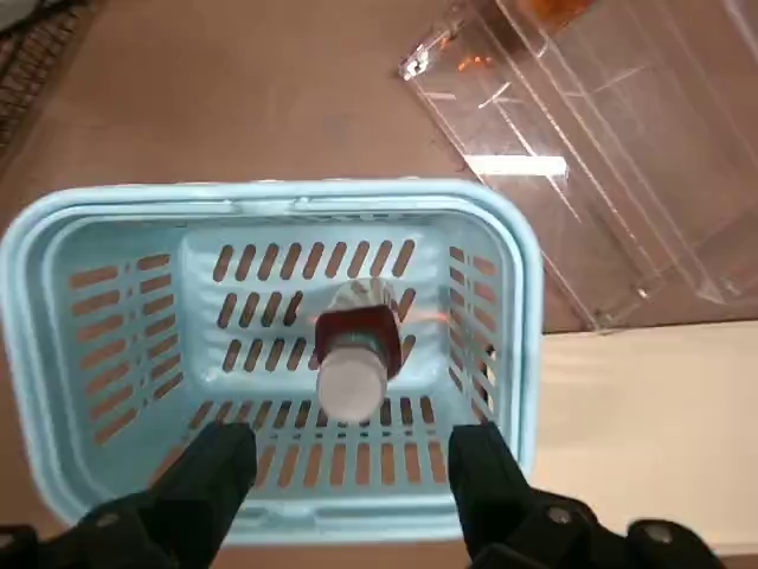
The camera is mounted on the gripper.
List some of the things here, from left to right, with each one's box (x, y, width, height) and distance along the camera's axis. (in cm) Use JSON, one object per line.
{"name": "light blue plastic basket", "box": [0, 180, 542, 363], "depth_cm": 37.2}
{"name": "bottle with white cap", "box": [315, 279, 87, 144], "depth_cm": 28.1}
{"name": "clear plastic container", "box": [400, 0, 358, 327], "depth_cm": 42.4}

